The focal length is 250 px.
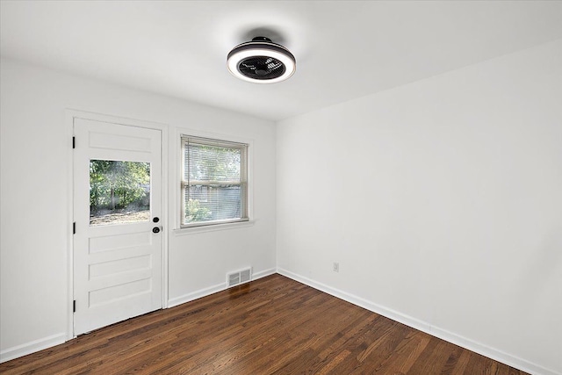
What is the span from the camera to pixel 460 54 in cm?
212

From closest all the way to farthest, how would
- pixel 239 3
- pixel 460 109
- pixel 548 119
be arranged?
pixel 239 3
pixel 548 119
pixel 460 109

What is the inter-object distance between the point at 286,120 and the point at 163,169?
201cm

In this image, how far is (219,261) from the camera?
3.56 meters

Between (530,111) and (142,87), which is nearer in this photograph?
(530,111)

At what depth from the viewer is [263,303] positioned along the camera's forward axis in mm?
3158

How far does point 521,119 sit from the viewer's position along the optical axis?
6.75ft

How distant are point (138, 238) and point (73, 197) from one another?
75 centimetres

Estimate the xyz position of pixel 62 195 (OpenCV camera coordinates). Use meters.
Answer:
(-2.07, 0.08, 2.42)

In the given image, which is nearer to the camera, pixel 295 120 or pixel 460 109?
pixel 460 109

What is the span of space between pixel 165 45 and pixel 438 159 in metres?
2.64

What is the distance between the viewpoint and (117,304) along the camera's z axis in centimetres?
272

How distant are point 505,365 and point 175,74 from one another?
152 inches

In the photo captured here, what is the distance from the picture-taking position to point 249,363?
2109mm

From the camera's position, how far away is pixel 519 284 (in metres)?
2.06

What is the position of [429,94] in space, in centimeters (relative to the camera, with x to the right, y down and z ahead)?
(149, -93, 256)

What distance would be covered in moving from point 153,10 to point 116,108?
1.49 meters

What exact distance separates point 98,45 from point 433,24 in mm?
2460

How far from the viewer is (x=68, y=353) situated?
2.23m

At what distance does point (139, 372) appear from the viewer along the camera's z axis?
2.00m

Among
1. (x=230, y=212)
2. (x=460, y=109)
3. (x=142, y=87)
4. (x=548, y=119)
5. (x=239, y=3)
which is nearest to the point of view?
(x=239, y=3)

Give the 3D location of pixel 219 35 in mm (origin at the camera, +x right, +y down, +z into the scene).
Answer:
(-448, -1116, 1873)

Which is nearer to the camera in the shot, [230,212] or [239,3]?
[239,3]
